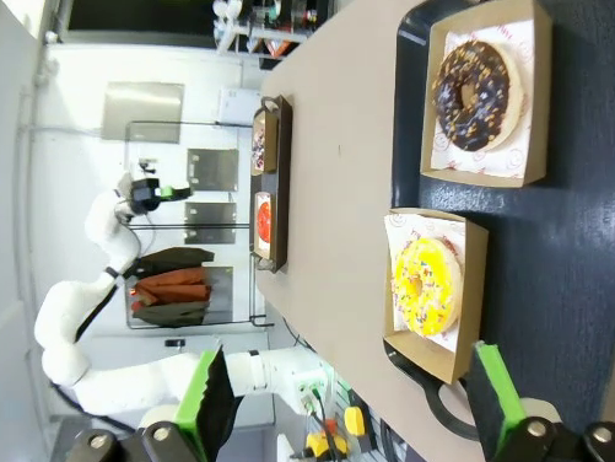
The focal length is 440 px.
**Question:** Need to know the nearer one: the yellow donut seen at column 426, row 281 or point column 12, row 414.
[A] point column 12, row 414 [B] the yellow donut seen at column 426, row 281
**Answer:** [B]

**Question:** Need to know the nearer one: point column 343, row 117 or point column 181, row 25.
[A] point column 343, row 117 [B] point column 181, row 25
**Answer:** [A]

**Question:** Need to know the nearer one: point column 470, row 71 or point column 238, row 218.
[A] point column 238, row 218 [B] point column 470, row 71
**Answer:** [B]

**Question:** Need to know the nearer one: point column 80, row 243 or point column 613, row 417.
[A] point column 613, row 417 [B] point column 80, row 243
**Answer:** [A]

